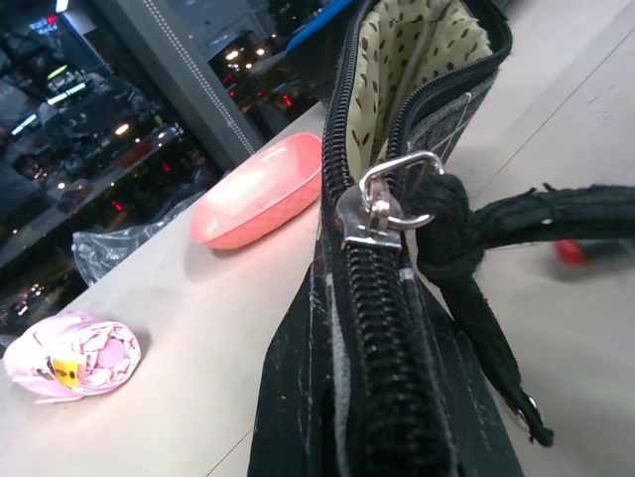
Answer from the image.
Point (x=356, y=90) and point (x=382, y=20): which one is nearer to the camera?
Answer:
Point (x=356, y=90).
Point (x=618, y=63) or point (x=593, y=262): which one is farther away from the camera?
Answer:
Point (x=618, y=63).
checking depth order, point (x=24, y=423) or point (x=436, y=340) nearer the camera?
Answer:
Point (x=436, y=340).
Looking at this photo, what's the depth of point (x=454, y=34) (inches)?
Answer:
6 inches.
